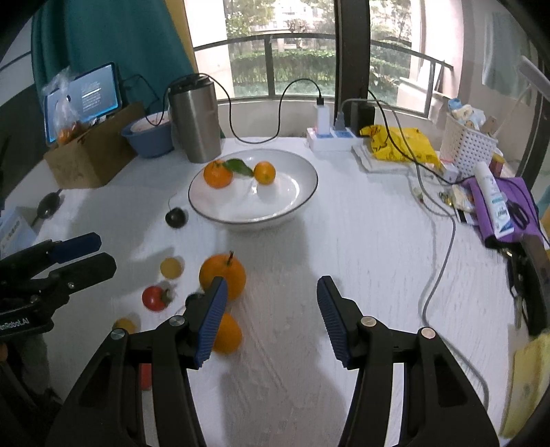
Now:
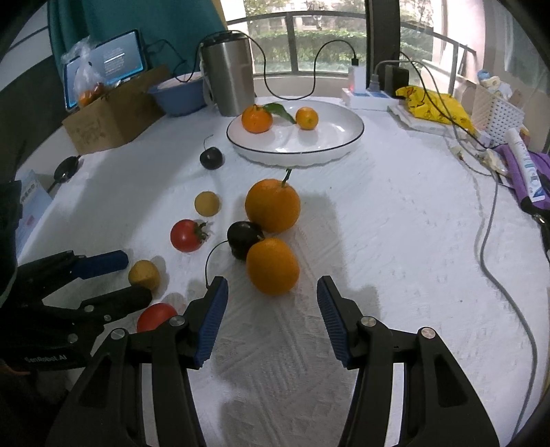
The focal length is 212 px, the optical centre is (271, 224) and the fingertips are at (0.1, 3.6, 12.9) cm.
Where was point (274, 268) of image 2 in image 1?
[222, 333]
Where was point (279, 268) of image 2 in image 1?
[226, 333]
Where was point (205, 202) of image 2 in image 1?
[168, 268]
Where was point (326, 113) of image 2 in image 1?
[284, 164]
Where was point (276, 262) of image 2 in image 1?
[224, 329]
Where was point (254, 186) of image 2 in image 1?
[205, 262]
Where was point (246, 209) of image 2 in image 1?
[199, 281]
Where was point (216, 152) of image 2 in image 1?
[179, 212]
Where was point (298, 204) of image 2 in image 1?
[243, 277]
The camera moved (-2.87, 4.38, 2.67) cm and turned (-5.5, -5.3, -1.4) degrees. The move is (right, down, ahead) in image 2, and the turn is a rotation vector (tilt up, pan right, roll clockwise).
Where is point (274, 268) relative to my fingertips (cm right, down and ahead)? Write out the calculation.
Match in image 1: (222, 333)
Lens distortion: too large to triangulate
Estimated depth ≈ 12.5 cm
Right of the camera = (x - centre x) · depth / focal length = (274 - 271) · 12.5 / 212 = 0.2 cm
Down from the camera = (y - centre y) · depth / focal length = (268 - 224) · 12.5 / 212 = 2.6 cm
From the fingertips = (right, down, depth) - fingertips = (0.2, 2.6, 12.5) - (0.1, 3.6, 12.9) = (0.1, -1.0, -0.4) cm
If I closed now, would that point be between the fingertips? maybe
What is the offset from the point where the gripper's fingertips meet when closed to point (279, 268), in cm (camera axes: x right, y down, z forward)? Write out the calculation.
Match in image 1: (226, 333)
Lens distortion: too large to triangulate
Estimated depth ≈ 12.5 cm
Right of the camera = (x - centre x) · depth / focal length = (279 - 271) · 12.5 / 212 = 0.5 cm
Down from the camera = (y - centre y) · depth / focal length = (268 - 224) · 12.5 / 212 = 2.6 cm
From the fingertips = (right, down, depth) - fingertips = (0.5, 2.6, 12.5) - (0.1, 3.6, 12.9) = (0.4, -1.0, -0.4) cm
If I closed now, would that point be between the fingertips? maybe
